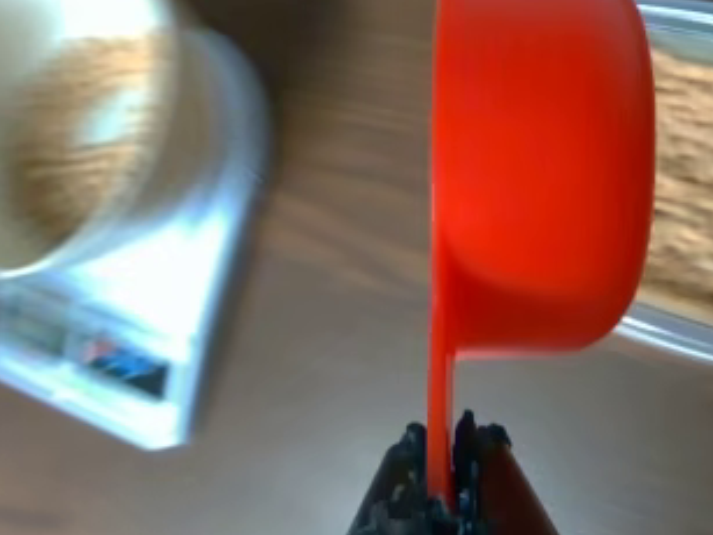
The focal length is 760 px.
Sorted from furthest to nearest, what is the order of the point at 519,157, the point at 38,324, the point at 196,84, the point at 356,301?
the point at 38,324, the point at 356,301, the point at 196,84, the point at 519,157

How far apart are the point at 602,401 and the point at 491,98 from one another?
26.4 cm

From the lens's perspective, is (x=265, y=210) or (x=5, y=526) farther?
(x=5, y=526)

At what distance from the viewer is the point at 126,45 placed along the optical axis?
40.7 centimetres

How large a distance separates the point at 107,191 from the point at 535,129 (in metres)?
0.343

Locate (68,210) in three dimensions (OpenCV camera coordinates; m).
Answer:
(-0.149, -0.030, 0.406)

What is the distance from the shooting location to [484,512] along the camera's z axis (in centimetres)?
7.3

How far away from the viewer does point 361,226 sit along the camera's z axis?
0.383 m

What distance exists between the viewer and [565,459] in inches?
12.97

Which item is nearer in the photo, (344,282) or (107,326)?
(344,282)

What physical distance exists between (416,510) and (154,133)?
26.5cm

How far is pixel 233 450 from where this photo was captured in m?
0.406

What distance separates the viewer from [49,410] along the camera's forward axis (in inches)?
18.25

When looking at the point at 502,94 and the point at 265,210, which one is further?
the point at 265,210

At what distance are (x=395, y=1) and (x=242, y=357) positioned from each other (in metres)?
0.203

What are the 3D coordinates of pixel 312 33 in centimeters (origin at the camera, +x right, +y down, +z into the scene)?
(-2.3, -12.7, 40.6)

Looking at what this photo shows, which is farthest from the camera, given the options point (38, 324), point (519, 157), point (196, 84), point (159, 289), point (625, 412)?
point (38, 324)

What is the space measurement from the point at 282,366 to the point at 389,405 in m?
0.062

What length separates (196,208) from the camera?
0.387 metres

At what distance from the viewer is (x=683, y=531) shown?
306 millimetres

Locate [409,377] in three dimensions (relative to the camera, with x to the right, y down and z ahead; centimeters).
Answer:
(2.7, 5.3, 36.5)

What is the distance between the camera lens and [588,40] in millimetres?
92

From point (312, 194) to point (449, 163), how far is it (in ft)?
1.022
